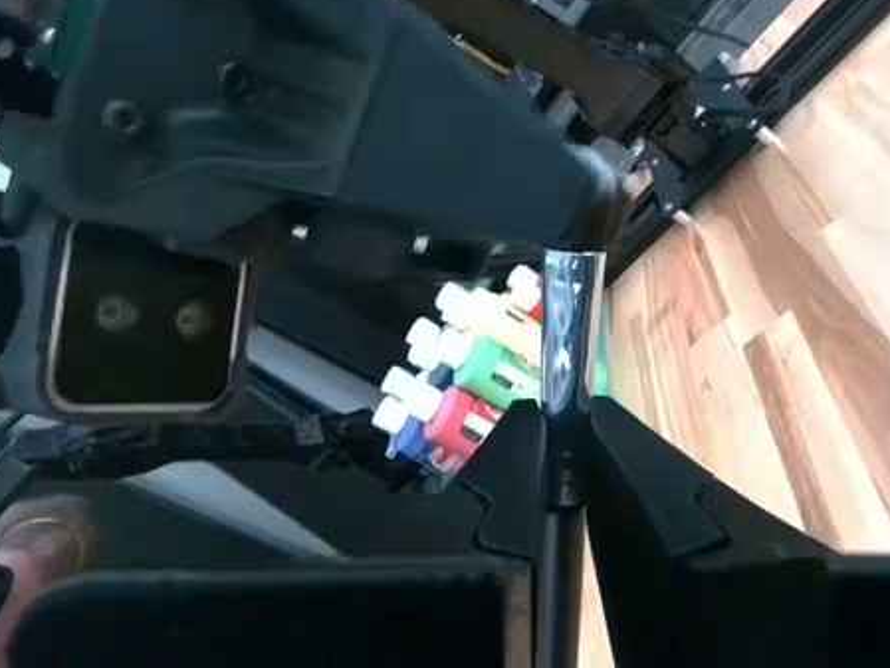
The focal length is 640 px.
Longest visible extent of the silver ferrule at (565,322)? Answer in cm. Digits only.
2.9
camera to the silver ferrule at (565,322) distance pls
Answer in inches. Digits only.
3.8
